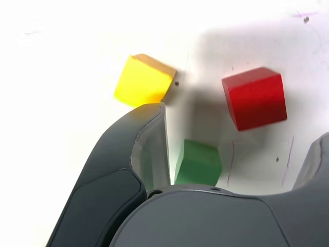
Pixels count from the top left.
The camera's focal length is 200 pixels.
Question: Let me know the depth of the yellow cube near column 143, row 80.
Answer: 0.167 metres

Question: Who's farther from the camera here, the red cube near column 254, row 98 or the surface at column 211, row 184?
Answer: the surface at column 211, row 184

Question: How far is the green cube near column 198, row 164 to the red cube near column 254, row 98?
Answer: 0.079 metres

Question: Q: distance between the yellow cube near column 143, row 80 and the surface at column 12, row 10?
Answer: 0.155 metres

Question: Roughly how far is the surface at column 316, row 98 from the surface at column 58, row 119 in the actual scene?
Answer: 0.277 metres

